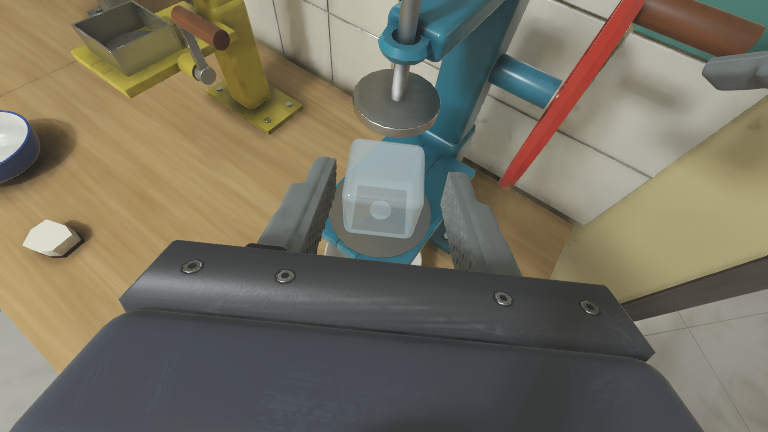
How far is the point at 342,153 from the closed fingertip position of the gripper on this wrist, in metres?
0.478

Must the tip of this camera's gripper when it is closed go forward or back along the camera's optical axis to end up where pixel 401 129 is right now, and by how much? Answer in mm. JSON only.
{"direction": "forward", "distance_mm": 34}

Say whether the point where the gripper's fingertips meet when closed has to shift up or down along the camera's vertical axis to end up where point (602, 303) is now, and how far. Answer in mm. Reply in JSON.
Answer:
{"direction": "down", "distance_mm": 39}

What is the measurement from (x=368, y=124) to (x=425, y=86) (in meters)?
0.053

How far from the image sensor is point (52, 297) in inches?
17.64

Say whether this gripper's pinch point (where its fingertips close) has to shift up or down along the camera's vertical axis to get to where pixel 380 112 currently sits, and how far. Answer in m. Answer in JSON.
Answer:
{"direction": "up", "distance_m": 0.049}

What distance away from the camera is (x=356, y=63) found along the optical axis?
0.635 metres

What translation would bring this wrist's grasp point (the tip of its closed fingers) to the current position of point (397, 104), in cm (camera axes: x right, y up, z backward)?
(0.6, 5.6, -4.4)

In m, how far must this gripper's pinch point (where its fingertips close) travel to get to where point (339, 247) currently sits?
0.174

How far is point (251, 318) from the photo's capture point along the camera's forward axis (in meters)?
0.063

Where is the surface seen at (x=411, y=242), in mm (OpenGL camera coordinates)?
(29, -28, -326)

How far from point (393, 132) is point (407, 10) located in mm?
65

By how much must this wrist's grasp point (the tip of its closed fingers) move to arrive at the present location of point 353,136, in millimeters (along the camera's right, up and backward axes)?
(-66, 146, -482)

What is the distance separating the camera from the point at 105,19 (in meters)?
0.422

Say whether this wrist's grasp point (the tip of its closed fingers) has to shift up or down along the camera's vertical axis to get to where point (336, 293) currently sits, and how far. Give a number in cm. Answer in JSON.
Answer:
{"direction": "down", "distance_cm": 3.5}

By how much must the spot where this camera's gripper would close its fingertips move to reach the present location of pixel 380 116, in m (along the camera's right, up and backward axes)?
(-0.006, 0.046, -0.037)

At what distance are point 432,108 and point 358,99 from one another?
49mm

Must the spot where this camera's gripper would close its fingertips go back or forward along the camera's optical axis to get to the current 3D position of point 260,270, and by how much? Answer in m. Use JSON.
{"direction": "back", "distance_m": 0.091}

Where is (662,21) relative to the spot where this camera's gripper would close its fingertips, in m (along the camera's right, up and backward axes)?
(0.182, 0.111, -0.045)

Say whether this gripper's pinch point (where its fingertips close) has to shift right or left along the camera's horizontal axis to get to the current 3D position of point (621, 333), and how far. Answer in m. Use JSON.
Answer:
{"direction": "right", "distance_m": 0.048}
